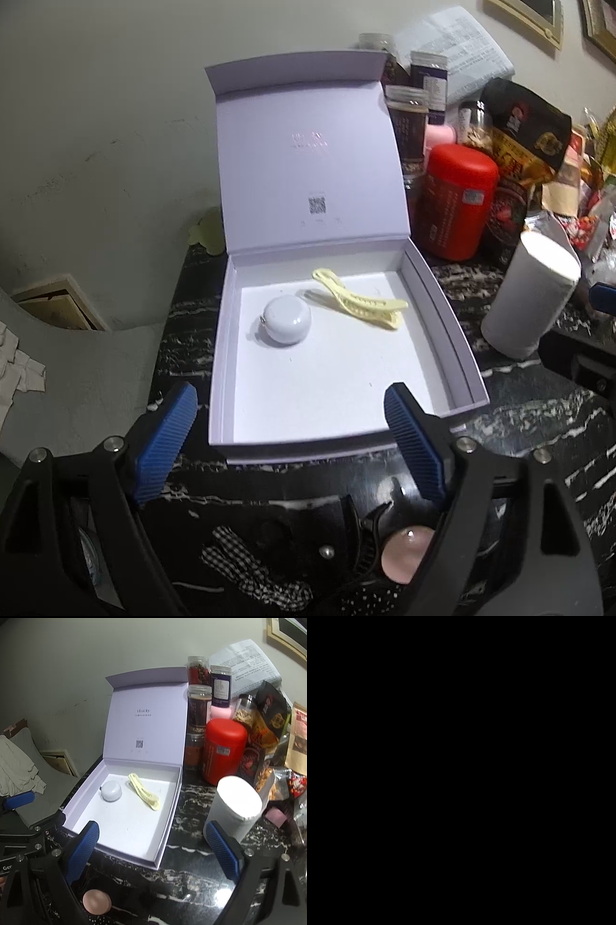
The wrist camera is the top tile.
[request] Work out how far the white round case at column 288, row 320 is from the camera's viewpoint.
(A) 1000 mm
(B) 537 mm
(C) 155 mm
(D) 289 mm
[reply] D
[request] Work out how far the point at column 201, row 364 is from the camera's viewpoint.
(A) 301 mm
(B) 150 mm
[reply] A
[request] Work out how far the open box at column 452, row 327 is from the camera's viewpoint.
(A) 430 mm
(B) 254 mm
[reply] B
